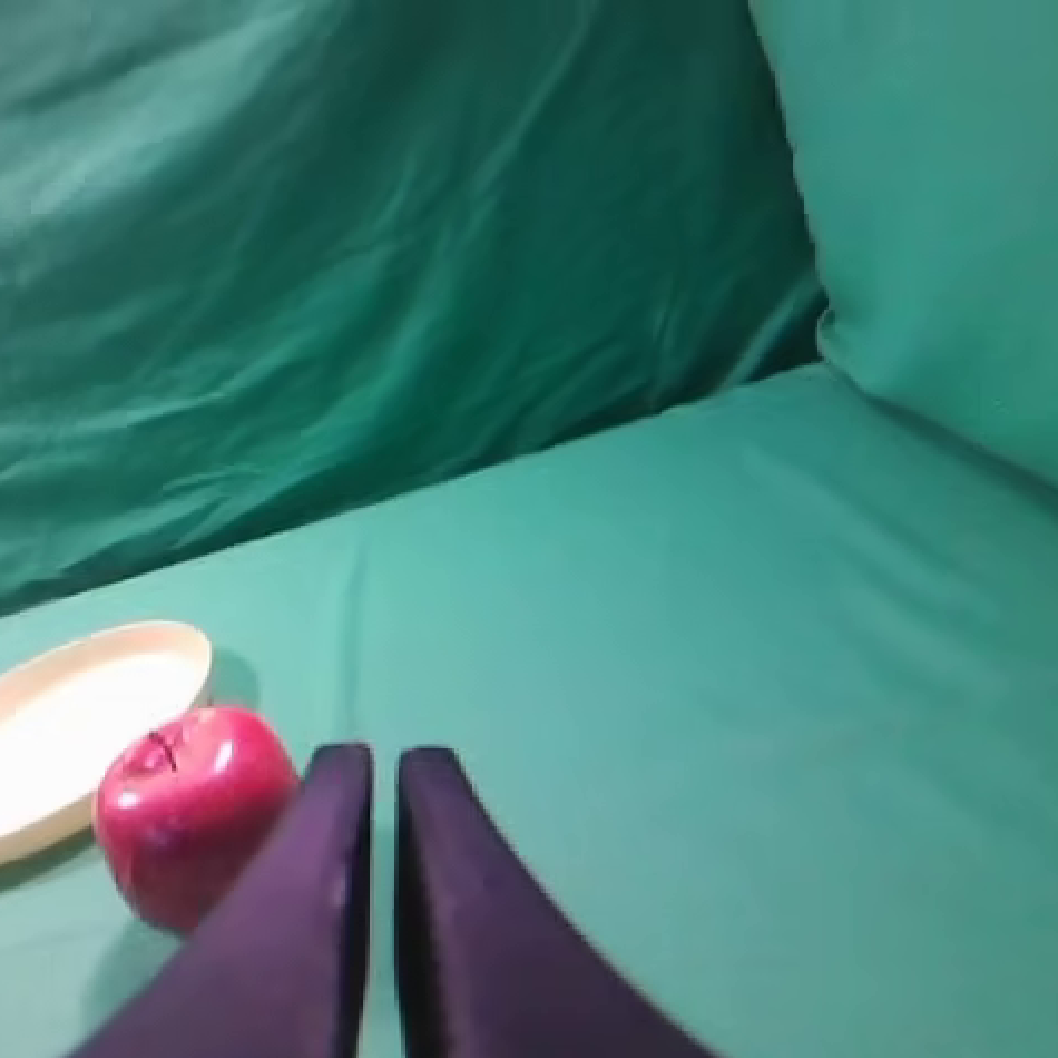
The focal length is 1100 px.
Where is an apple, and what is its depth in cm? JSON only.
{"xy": [190, 800], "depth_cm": 37.9}
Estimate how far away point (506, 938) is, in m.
0.080
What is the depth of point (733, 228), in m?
0.698
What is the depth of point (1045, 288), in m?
0.432
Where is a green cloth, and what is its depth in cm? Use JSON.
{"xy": [745, 647], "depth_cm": 45.4}
